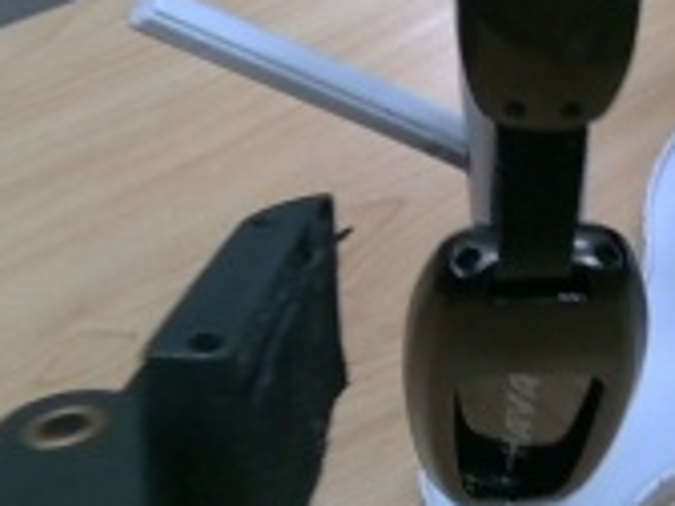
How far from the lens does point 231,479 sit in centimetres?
7.4

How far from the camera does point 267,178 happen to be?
327 mm

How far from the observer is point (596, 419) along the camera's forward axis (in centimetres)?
15.3

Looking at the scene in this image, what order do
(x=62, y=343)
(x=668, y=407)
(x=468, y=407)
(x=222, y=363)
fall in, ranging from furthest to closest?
(x=62, y=343) → (x=668, y=407) → (x=468, y=407) → (x=222, y=363)

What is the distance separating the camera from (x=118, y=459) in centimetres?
6.5

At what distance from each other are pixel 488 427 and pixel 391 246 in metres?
0.143

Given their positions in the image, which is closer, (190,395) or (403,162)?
(190,395)

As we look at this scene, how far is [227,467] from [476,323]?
0.068 meters

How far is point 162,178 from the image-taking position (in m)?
0.335

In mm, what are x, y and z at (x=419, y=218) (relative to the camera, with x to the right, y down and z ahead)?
(29, -12, 304)

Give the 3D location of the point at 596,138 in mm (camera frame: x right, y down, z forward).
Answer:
(97, -43, 317)

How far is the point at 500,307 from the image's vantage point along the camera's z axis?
0.429 ft

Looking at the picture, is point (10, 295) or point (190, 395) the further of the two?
point (10, 295)

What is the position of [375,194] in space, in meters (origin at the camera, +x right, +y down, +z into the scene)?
(0.014, -0.021, 0.314)

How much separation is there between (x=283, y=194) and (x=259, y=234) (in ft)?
0.755

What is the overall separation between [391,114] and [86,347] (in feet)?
0.627

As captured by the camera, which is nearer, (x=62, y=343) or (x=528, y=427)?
(x=528, y=427)

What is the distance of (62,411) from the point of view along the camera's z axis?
7.2 centimetres

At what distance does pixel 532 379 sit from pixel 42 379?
19.0cm

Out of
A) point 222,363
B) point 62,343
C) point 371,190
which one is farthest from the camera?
point 371,190

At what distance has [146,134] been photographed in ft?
1.150

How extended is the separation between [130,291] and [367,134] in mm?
102

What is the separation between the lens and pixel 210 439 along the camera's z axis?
2.87 inches
